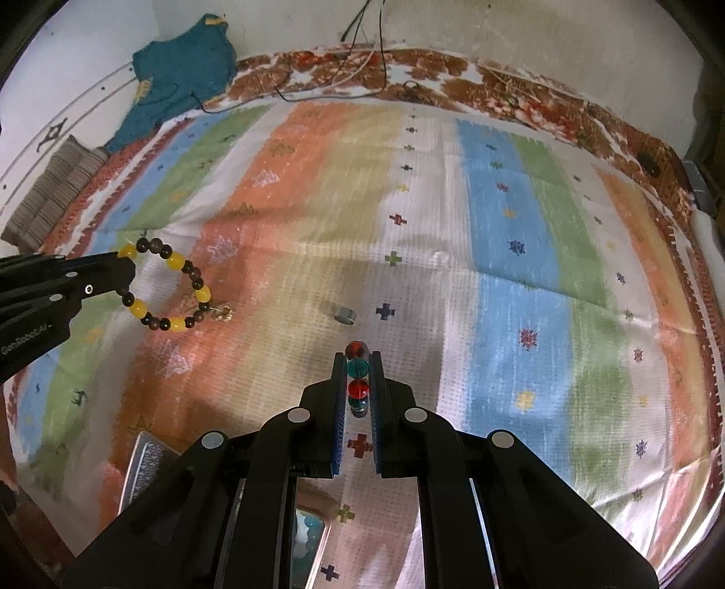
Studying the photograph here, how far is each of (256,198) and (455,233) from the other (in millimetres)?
246

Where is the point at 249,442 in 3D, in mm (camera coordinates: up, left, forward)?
(-42, 32, 68)

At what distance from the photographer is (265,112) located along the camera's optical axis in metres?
0.460

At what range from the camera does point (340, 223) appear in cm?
29.4

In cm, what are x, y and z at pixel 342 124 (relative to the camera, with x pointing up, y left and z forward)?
(29.5, 3.3, 41.3)

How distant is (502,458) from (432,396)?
6.03 inches

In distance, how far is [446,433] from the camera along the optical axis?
68 millimetres

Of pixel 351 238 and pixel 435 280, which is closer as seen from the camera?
pixel 435 280

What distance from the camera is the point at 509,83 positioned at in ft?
1.648

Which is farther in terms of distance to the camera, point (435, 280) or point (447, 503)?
point (435, 280)

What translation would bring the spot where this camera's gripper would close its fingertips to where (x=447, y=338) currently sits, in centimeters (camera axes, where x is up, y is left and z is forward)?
(0.1, -7.2, 9.9)

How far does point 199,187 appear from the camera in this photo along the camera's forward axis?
1.125 feet

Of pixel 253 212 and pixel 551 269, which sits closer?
pixel 551 269

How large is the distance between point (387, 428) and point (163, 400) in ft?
0.760

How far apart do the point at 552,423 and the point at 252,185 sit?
1.449ft

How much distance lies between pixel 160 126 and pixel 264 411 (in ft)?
2.568

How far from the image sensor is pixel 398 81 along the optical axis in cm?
52.3

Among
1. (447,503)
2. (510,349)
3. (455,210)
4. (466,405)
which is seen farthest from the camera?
(455,210)

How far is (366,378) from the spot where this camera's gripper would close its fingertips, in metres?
0.013

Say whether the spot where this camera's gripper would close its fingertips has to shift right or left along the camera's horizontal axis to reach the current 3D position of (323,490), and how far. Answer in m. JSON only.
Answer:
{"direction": "left", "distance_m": 0.029}

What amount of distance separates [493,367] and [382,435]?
0.181 meters

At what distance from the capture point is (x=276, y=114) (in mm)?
446

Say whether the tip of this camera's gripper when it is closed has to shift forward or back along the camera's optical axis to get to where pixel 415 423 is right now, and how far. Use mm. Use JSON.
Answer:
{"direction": "back", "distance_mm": 56}

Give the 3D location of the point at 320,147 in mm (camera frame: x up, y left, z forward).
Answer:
(224, 62, 376)

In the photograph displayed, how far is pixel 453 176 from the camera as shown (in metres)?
0.341

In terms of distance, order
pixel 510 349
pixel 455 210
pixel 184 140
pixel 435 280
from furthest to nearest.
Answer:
1. pixel 184 140
2. pixel 455 210
3. pixel 435 280
4. pixel 510 349

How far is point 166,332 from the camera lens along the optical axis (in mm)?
227
